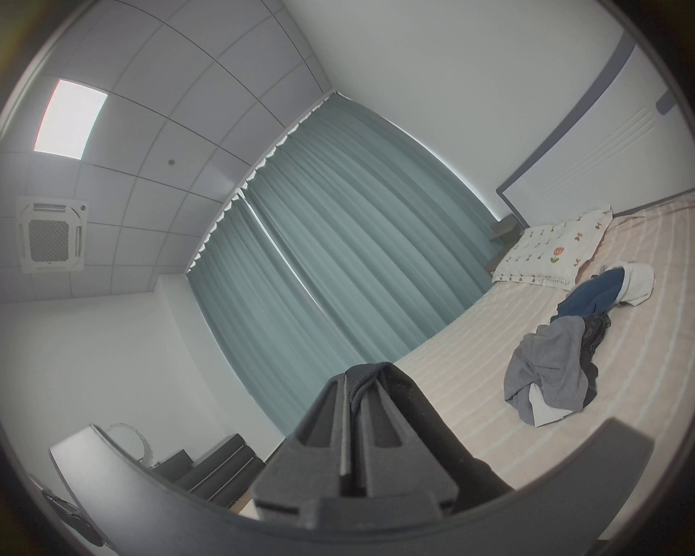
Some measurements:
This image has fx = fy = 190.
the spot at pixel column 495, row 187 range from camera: 1.02 m
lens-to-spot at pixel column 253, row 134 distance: 1.59 m
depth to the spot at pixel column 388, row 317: 1.56 m
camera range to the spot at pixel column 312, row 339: 1.77 m
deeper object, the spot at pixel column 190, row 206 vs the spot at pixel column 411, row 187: the spot at pixel column 190, row 206
